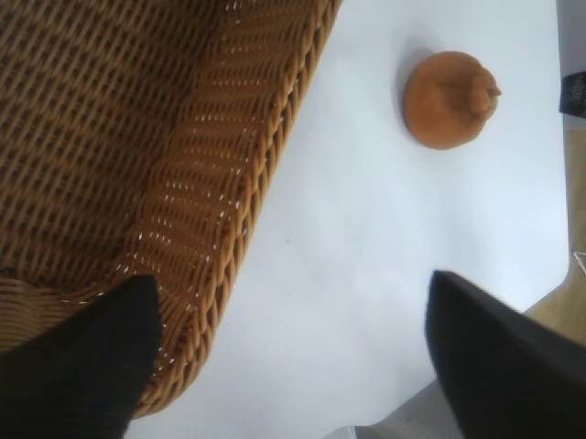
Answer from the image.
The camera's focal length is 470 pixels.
Of point [13, 58] and point [533, 358], the one with the larger depth is point [13, 58].
Measured from the camera, the farther of point [153, 279] and point [364, 194] is point [364, 194].
Comparing point [247, 105] with point [328, 130], the nearer to the camera is point [247, 105].
The distance between the lens and point [442, 61] is 43.2 centimetres.
The distance separating point [247, 105] and point [533, 358] is roughly 21.8 centimetres.
